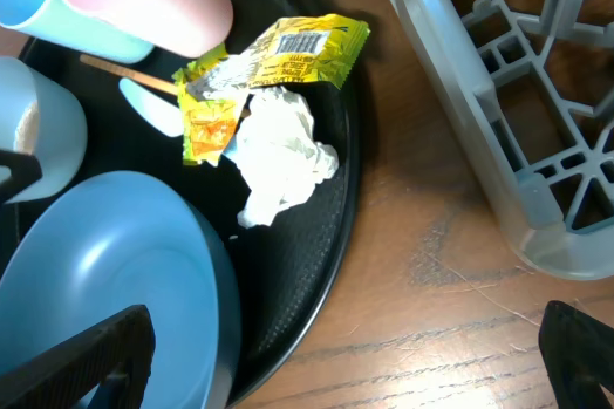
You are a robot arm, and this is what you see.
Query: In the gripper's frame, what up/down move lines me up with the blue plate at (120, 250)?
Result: The TCP, moving up or down in the gripper frame to center on the blue plate at (120, 250), needs to go 0.08 metres down.
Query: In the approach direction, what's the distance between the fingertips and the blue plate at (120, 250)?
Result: Approximately 0.16 metres.
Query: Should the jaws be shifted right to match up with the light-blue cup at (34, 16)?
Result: no
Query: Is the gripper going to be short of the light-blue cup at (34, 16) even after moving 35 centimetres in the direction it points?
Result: no
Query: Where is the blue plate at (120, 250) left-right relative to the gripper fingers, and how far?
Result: About 0.17 metres to the left, I think.
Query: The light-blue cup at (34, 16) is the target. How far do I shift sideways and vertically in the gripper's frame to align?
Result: The gripper should go 0.19 metres to the left and 0.08 metres up.
